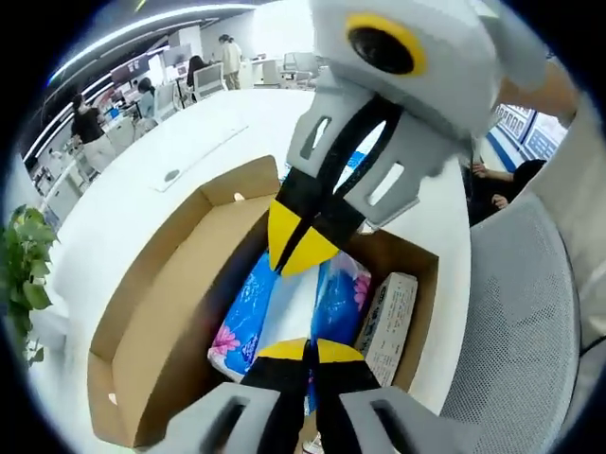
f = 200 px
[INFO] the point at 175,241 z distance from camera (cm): 22.5
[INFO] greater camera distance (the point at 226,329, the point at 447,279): point at 447,279
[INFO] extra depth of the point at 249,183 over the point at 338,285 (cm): 5.8
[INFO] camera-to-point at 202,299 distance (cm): 12.3
